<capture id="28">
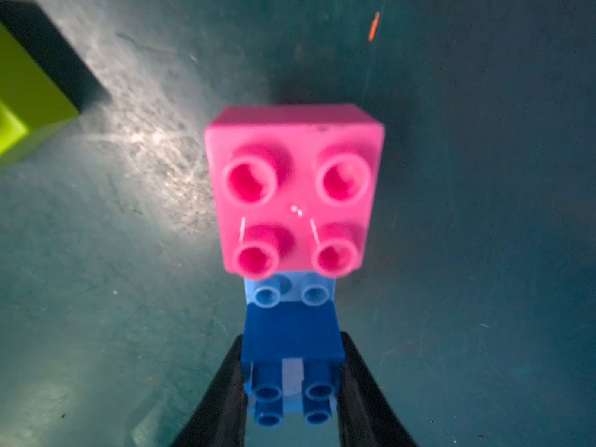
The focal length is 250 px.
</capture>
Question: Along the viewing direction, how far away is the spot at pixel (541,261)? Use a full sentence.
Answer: The spot at pixel (541,261) is at a depth of 12.3 centimetres.

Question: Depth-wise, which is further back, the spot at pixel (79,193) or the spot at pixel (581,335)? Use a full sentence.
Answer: When the spot at pixel (79,193) and the spot at pixel (581,335) are compared by camera distance, the farther is the spot at pixel (581,335).

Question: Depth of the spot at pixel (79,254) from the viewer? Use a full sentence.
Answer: The distance from the camera to the spot at pixel (79,254) is 9.6 centimetres.

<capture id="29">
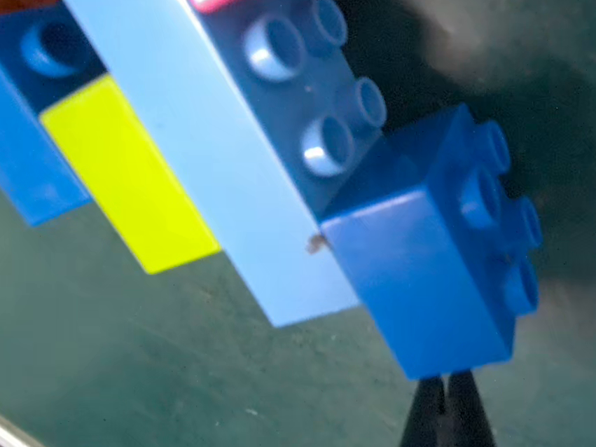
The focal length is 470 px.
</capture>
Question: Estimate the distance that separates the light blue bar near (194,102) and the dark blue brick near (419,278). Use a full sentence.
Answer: The distance of the light blue bar near (194,102) from the dark blue brick near (419,278) is about 4.0 centimetres.

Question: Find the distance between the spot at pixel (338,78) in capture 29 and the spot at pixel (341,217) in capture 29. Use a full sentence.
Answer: Measured point to point, the spot at pixel (338,78) in capture 29 and the spot at pixel (341,217) in capture 29 are 2.6 centimetres apart.

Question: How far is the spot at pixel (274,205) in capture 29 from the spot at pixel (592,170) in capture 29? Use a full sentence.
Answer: As the crow flies, the spot at pixel (274,205) in capture 29 to the spot at pixel (592,170) in capture 29 is 6.0 centimetres.

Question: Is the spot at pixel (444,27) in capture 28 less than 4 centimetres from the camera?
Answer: no

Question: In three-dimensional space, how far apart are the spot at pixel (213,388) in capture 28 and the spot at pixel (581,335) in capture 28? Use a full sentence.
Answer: Going straight from the spot at pixel (213,388) in capture 28 to the spot at pixel (581,335) in capture 28 covers 21.0 centimetres.

